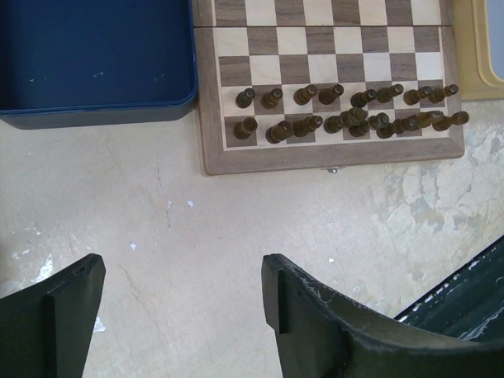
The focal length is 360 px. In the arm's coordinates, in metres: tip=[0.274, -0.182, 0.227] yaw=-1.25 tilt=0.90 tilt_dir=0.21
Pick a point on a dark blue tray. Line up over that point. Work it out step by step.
Dark blue tray: at (83, 62)
Where the gripper would land: (167, 239)
Offset right in the image ≈ -0.085 m
Offset up in the image ≈ 0.174 m
Image right, in the arm's axes = (cos(yaw), sin(yaw)) = (cos(-1.25), sin(-1.25)) = (0.315, -0.949)
Image up, in the arm's axes = (-sin(yaw), cos(yaw)) = (0.949, 0.315)
Move = offset right × image right + offset up × image up = -0.085 × (0.315, -0.949) + 0.174 × (0.949, 0.315) = (0.138, 0.135) m
New position = tip + move = (0.274, -0.182) + (0.138, 0.135) = (0.412, -0.047) m
Length of the move = √(0.138² + 0.135²) = 0.193 m
Already lined up (within 0.02 m)? 0.193 ≥ 0.02, so no
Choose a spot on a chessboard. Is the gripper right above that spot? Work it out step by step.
Chessboard: at (362, 44)
Where the gripper would land: (167, 239)
Offset right in the image ≈ 0.199 m
Offset up in the image ≈ 0.202 m
Image right, in the arm's axes = (cos(yaw), sin(yaw)) = (cos(-1.25), sin(-1.25)) = (0.315, -0.949)
Image up, in the arm's axes = (-sin(yaw), cos(yaw)) = (0.949, 0.315)
Move = offset right × image right + offset up × image up = 0.199 × (0.315, -0.949) + 0.202 × (0.949, 0.315) = (0.254, -0.125) m
New position = tip + move = (0.274, -0.182) + (0.254, -0.125) = (0.528, -0.307) m
Length of the move = √(0.254² + (-0.125)²) = 0.283 m
Lined up (within 0.02 m)? 0.283 ≥ 0.02, so no
